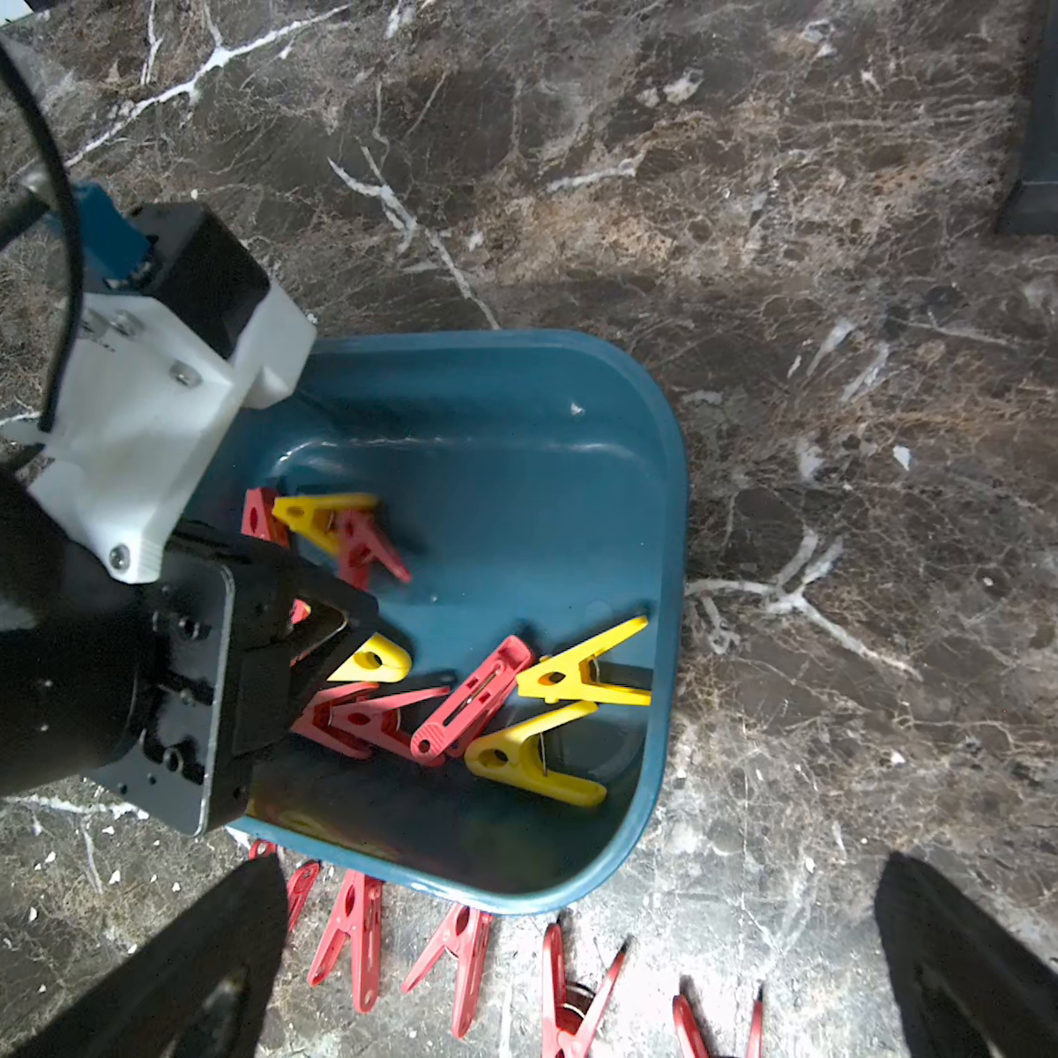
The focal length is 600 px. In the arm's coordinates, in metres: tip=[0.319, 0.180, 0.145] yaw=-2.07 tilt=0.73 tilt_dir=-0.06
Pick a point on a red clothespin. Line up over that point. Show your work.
Red clothespin: at (465, 931)
Where the gripper would land: (709, 759)
Gap right in the image ≈ -0.095 m
Gap up in the image ≈ -0.063 m
Image right, in the arm's axes = (cos(yaw), sin(yaw)) = (cos(-2.07), sin(-2.07)) = (-0.479, -0.878)
Image up, in the arm's axes = (-sin(yaw), cos(yaw)) = (0.878, -0.479)
Move = gap right × image right + gap up × image up = -0.095 × (-0.479, -0.878) + (-0.063) × (0.878, -0.479) = (-0.010, 0.114) m
Target = tip + move = (0.319, 0.180) + (-0.010, 0.114) = (0.309, 0.294) m
Distance to move = √((-0.010)² + 0.114²) = 0.114 m
Lined up already (within 0.02 m)? 0.114 ≥ 0.02, so no
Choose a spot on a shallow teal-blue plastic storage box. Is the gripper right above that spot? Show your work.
Shallow teal-blue plastic storage box: at (511, 446)
Where the gripper would land: (709, 759)
Gap right in the image ≈ -0.081 m
Gap up in the image ≈ 0.119 m
Image right, in the arm's axes = (cos(yaw), sin(yaw)) = (cos(-2.07), sin(-2.07)) = (-0.479, -0.878)
Image up, in the arm's axes = (-sin(yaw), cos(yaw)) = (0.878, -0.479)
Move = gap right × image right + gap up × image up = -0.081 × (-0.479, -0.878) + 0.119 × (0.878, -0.479) = (0.143, 0.014) m
Target = tip + move = (0.319, 0.180) + (0.143, 0.014) = (0.462, 0.194) m
Distance to move = √(0.143² + 0.014²) = 0.144 m
Lined up (within 0.02 m)? 0.144 ≥ 0.02, so no
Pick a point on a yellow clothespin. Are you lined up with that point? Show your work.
Yellow clothespin: at (500, 758)
Where the gripper would land: (709, 759)
Gap right in the image ≈ -0.082 m
Gap up in the image ≈ -0.002 m
Image right, in the arm's axes = (cos(yaw), sin(yaw)) = (cos(-2.07), sin(-2.07)) = (-0.479, -0.878)
Image up, in the arm's axes = (-sin(yaw), cos(yaw)) = (0.878, -0.479)
Move = gap right × image right + gap up × image up = -0.082 × (-0.479, -0.878) + (-0.002) × (0.878, -0.479) = (0.038, 0.073) m
Target = tip + move = (0.319, 0.180) + (0.038, 0.073) = (0.357, 0.253) m
Distance to move = √(0.038² + 0.073²) = 0.082 m
Lined up (within 0.02 m)? 0.082 ≥ 0.02, so no
